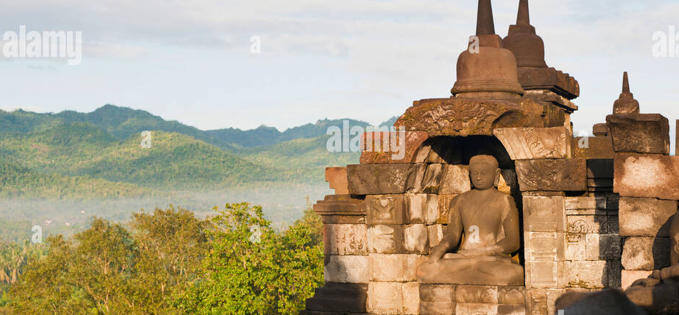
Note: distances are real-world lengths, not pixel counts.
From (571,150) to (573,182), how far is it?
16.9 inches

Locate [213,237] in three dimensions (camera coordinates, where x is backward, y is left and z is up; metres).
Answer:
(-58.43, 8.14, -5.14)

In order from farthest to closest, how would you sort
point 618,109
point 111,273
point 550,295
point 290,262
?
point 111,273
point 290,262
point 618,109
point 550,295

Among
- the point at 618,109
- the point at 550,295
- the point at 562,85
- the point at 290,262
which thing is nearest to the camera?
the point at 550,295

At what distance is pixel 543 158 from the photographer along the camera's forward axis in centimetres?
1031

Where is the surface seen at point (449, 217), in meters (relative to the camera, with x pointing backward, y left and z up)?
(-11.39, -1.39, -0.76)

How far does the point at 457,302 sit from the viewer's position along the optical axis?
10.8 meters

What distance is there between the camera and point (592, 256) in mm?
10106

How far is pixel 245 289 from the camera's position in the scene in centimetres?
2621

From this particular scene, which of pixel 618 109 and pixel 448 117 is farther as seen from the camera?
pixel 618 109

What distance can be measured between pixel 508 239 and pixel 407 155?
162 centimetres

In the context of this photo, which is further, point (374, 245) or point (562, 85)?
point (562, 85)

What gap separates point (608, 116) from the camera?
8.56m

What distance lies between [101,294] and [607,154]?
141ft

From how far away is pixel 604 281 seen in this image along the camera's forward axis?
10020 millimetres

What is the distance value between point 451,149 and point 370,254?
6.01 feet

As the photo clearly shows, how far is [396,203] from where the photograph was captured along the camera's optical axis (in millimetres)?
11202

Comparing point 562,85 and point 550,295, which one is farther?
point 562,85

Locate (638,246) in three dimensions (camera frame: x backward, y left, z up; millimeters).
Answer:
(-8439, -2822, -842)

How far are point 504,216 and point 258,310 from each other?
1652cm

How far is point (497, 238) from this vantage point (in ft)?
36.7

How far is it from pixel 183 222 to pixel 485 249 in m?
46.7

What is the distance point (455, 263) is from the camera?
431 inches
